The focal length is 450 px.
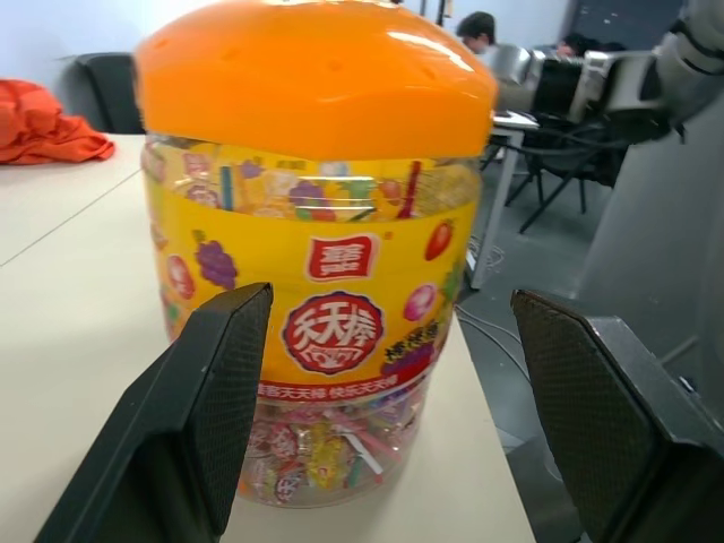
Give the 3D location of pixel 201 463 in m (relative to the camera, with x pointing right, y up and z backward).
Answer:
(-0.022, -0.026, -0.061)

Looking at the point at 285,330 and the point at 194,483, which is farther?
the point at 285,330

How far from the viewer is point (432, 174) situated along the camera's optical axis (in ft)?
0.40

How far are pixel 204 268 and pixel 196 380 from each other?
6.8 centimetres

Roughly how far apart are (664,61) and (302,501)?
401 millimetres

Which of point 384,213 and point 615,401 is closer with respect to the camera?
point 615,401

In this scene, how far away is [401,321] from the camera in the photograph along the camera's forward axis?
0.14 meters

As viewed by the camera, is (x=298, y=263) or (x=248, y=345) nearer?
(x=248, y=345)

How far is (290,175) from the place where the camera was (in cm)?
11.0

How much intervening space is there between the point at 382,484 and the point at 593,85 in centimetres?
37.5

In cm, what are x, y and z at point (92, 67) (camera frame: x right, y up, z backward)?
(-57.6, 44.1, -94.8)

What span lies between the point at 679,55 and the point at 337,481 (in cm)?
38.1

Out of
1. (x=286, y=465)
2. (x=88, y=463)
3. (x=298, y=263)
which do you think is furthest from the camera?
(x=286, y=465)

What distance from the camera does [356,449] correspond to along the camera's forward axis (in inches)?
7.30

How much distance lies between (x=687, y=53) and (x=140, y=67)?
0.38 m

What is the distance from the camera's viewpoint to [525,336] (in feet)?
0.32

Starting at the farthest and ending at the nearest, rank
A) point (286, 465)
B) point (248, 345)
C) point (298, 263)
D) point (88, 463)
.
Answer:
point (286, 465), point (298, 263), point (248, 345), point (88, 463)

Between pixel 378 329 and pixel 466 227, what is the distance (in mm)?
43

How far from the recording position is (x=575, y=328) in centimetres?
7.6

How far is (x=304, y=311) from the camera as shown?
0.13 meters

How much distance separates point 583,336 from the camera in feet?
0.24

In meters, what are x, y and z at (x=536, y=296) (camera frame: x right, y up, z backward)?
(0.037, -0.005, -0.093)

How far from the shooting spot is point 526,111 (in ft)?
1.42
